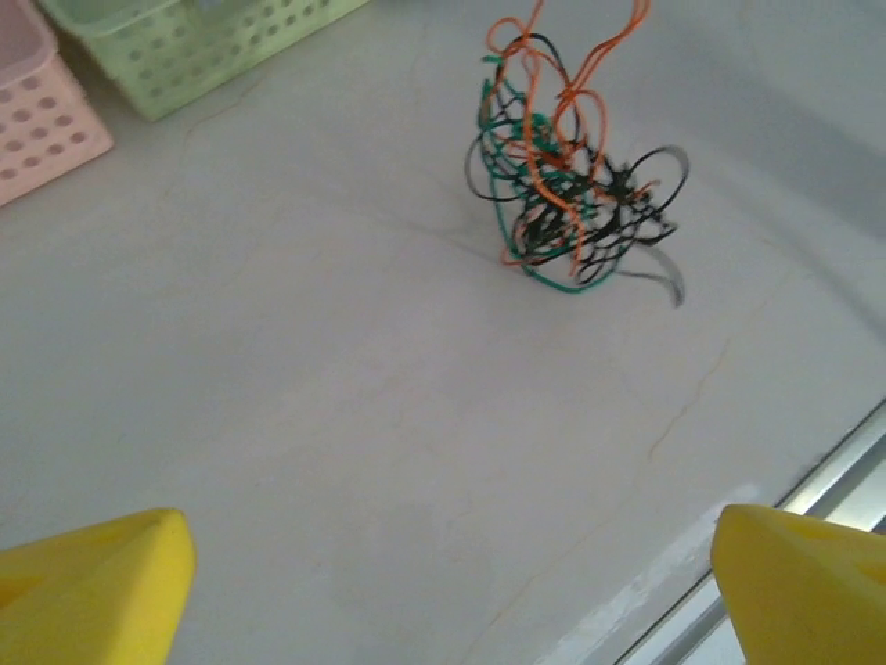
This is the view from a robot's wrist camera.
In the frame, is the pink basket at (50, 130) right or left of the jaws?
left

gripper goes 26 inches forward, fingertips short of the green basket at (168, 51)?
no

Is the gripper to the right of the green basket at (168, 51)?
yes

